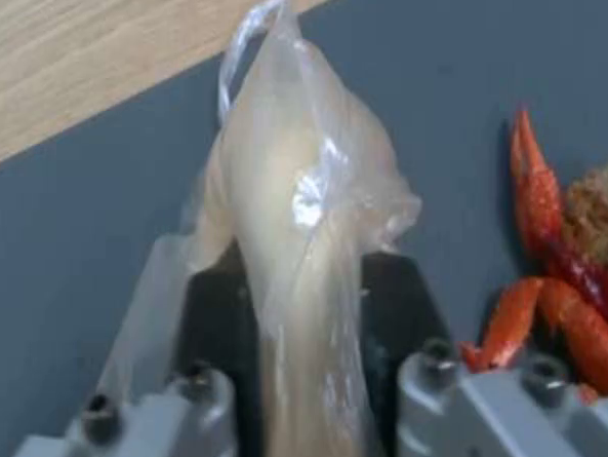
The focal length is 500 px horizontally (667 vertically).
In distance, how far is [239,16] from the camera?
0.666 feet

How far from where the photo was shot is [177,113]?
0.623 ft

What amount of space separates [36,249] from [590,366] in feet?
0.589

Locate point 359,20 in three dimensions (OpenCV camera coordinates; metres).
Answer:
(0.020, -0.059, 0.191)

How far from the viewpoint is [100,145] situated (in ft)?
0.623

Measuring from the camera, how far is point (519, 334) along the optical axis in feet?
0.454

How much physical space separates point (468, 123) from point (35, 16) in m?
0.199

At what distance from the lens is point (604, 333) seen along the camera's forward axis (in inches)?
5.15

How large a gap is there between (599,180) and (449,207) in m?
0.041

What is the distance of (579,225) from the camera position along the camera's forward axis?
0.486 feet

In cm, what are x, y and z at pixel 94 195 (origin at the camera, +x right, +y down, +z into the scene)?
(-8.0, -0.9, 18.3)

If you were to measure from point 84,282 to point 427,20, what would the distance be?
0.142 meters

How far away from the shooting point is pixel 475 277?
0.492 ft

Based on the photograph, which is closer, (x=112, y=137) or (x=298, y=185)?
(x=298, y=185)

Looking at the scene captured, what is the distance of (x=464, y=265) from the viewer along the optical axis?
15.2 cm

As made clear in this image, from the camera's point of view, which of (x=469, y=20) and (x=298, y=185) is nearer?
(x=298, y=185)

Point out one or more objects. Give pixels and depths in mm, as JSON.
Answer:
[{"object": "plastic-wrapped yellowish ball", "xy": [295, 187], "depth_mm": 119}]

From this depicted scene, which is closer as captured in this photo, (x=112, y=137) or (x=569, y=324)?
(x=569, y=324)
